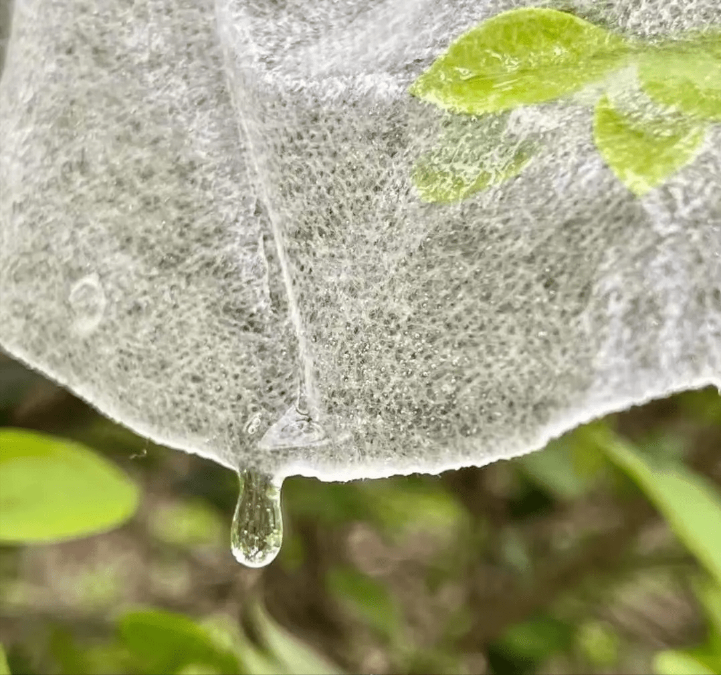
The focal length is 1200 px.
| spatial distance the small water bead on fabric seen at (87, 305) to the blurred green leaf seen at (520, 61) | 0.046 m. |
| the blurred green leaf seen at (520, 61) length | 0.017 m. |
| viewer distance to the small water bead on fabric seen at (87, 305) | 0.113 m. |
